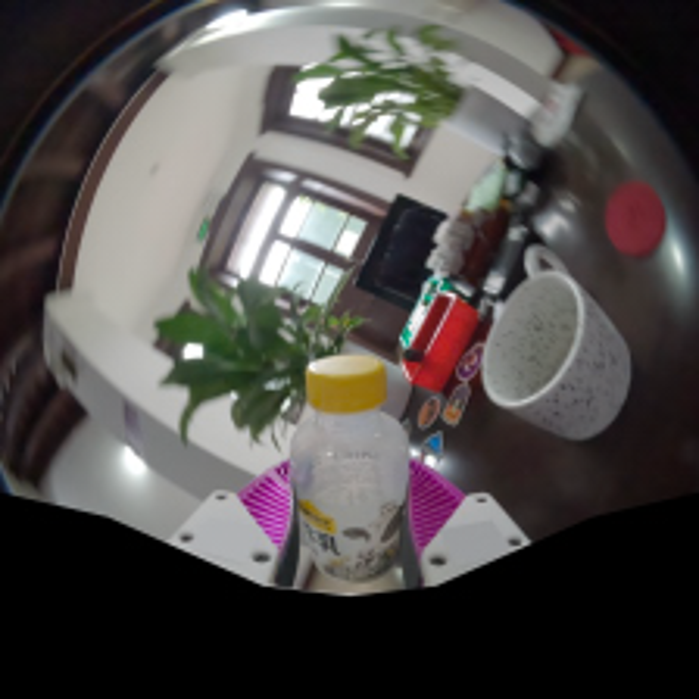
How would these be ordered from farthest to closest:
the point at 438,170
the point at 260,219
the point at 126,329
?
the point at 260,219
the point at 438,170
the point at 126,329

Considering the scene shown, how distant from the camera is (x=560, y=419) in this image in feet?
0.38

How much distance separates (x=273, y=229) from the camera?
340.3cm

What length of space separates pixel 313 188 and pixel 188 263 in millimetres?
1986

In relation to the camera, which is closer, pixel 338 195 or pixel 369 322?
pixel 338 195

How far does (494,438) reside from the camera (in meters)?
0.23

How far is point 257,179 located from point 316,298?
197.7 centimetres

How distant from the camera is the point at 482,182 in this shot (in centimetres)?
44.0

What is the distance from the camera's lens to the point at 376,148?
8.846 ft

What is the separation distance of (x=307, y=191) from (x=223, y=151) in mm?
1345

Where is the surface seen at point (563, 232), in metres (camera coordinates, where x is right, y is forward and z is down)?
(0.245, 0.216, -0.134)

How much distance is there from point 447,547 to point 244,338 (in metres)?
0.40

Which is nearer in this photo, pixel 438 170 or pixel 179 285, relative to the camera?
pixel 438 170

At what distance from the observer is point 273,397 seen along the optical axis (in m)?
0.45

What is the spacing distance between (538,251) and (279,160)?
3.75 metres

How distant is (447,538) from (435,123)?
875mm

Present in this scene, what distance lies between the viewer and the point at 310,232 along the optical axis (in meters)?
3.44

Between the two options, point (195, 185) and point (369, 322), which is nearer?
point (195, 185)

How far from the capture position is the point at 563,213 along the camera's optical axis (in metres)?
0.22

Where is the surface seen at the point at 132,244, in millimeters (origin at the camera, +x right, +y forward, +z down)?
(-2309, 2007, -1099)

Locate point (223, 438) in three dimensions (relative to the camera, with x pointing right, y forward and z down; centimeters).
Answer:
(-58.8, 111.7, 41.5)

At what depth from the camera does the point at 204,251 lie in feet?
10.17

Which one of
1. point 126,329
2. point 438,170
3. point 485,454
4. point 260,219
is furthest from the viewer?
point 260,219
